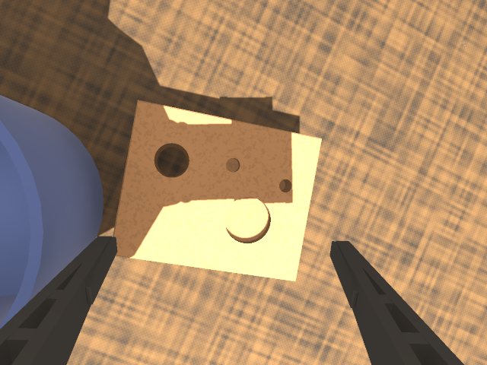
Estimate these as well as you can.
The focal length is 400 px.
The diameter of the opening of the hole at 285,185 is 6 mm.
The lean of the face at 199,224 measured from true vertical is 90°.
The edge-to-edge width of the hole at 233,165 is 6 mm.
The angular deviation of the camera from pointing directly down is 10°.
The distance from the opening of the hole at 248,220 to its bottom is 5 mm.
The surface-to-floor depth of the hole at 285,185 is 10 mm.
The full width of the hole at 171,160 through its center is 14 mm.
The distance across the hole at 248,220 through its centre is 20 mm.
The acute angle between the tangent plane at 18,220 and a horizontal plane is 0°.
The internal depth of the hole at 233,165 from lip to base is 4 mm.
